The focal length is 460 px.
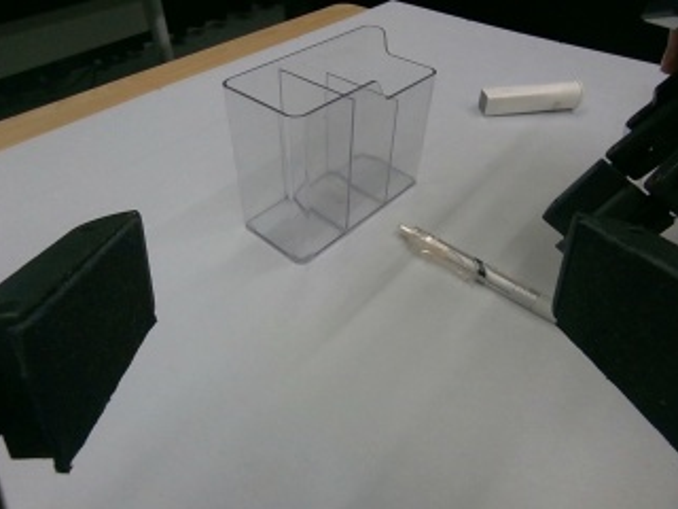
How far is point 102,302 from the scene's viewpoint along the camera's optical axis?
0.244ft

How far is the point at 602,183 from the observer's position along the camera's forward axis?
0.239 meters

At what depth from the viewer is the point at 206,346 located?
247mm

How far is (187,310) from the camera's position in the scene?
0.264 metres

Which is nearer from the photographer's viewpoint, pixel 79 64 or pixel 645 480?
pixel 645 480

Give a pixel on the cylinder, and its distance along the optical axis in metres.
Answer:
(526, 98), 0.423 metres

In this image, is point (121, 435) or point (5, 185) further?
point (5, 185)

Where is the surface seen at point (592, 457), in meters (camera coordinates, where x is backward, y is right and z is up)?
(-0.210, 0.114, -0.091)

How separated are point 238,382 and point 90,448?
0.072 m

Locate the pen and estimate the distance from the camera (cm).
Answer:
(475, 272), 28.2 cm

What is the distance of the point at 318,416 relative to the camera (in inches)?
8.66

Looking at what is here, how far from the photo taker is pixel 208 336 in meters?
0.252

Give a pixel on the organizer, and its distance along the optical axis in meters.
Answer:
[327, 136], 0.244 meters

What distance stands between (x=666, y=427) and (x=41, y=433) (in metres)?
0.093

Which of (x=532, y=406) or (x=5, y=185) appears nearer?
(x=532, y=406)

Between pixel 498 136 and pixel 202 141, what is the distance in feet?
0.852

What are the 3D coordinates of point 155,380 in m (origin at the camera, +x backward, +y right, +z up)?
(-0.231, -0.094, -0.064)

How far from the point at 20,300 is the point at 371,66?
30.4 cm

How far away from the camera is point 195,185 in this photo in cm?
35.1

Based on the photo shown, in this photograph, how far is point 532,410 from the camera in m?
0.226
